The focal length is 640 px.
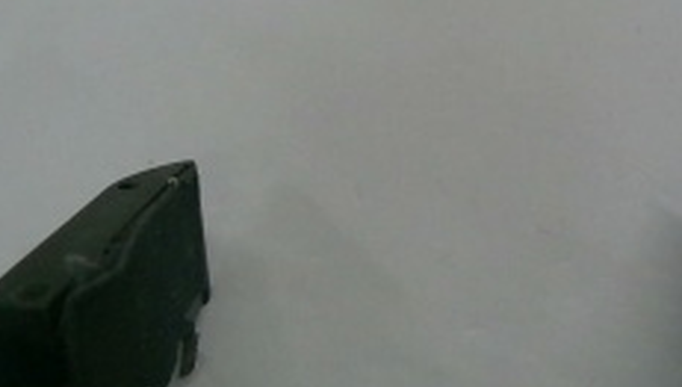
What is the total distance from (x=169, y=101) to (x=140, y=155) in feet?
0.041

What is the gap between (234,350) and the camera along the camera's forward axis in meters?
0.110

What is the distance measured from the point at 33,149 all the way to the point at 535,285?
97 millimetres

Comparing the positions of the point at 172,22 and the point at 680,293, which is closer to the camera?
the point at 680,293

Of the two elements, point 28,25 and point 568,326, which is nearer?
point 568,326

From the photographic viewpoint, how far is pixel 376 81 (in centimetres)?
13.0

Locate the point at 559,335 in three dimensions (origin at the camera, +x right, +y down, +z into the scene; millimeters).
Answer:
(37, 24, 107)

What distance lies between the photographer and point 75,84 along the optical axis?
13.4cm

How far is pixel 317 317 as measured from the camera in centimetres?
11.1

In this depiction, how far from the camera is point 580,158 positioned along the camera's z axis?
120mm

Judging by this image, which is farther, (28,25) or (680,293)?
(28,25)

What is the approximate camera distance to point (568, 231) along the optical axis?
11.4cm

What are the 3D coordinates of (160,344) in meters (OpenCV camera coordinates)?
(-0.021, 0.018, 0.080)

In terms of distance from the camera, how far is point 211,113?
0.425 feet

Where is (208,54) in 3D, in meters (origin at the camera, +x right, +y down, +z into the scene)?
(-0.027, -0.029, 0.135)

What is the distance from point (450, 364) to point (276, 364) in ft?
0.094

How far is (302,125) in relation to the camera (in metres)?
0.127

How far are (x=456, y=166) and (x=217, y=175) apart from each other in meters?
0.045

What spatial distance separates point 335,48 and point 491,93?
34 mm

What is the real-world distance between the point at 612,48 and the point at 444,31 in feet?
0.119

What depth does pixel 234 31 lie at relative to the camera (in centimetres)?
13.7
